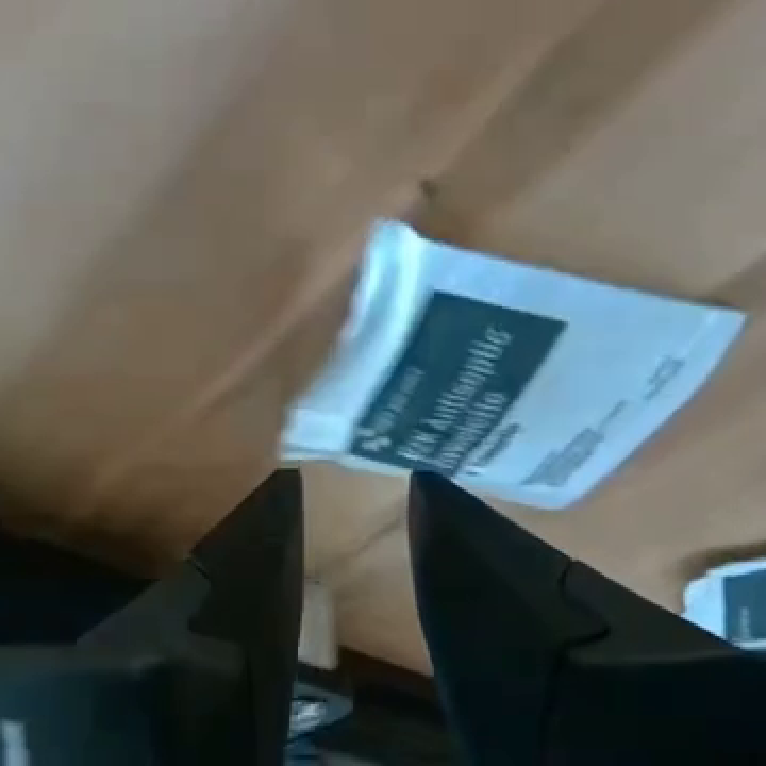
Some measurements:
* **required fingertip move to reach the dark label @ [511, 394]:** right by 1.9 cm, up by 2.2 cm, back by 0.7 cm
